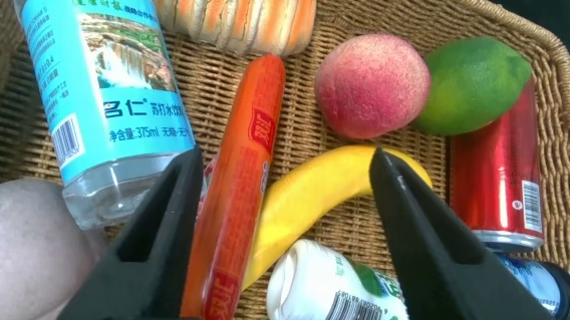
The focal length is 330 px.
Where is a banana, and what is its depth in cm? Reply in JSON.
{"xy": [333, 197], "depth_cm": 19.5}
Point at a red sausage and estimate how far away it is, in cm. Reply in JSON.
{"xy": [243, 193], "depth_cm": 15.9}
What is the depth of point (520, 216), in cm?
21.8
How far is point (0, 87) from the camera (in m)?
0.17
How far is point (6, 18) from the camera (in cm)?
16.5
